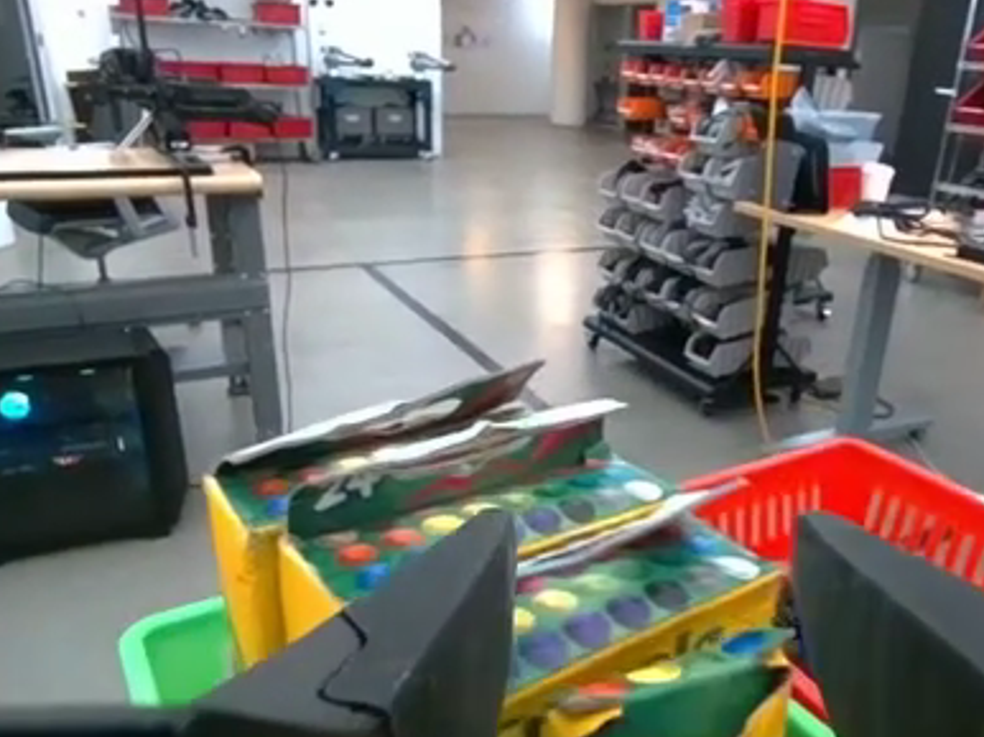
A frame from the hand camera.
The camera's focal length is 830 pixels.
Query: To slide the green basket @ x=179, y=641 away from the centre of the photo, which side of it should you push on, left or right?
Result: Right.
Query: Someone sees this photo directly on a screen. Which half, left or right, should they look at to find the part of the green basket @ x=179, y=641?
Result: Left.
